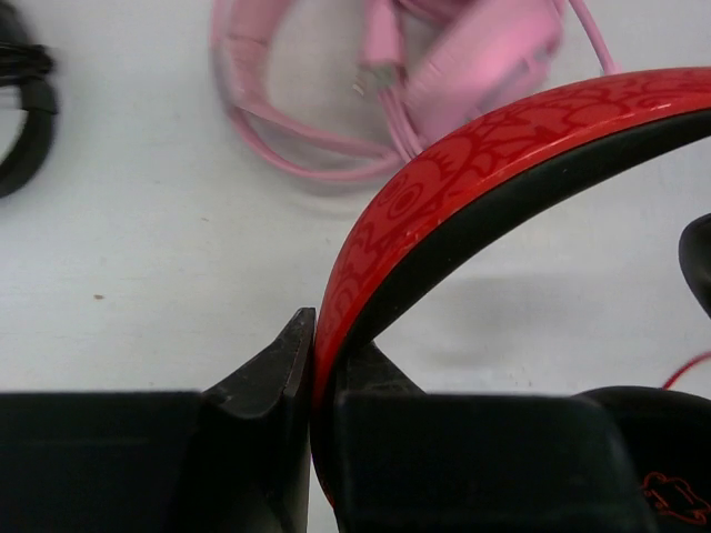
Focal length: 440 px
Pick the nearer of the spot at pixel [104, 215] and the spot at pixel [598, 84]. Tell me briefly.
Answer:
I'd say the spot at pixel [598, 84].
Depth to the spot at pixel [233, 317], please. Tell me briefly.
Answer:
I'd estimate 335 mm.
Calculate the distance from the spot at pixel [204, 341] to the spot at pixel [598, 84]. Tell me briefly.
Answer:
Around 313 mm.
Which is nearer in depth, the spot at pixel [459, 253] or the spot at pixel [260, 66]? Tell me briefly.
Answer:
The spot at pixel [459, 253] is closer.
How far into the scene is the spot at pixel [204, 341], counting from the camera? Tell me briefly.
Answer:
337 mm or so.
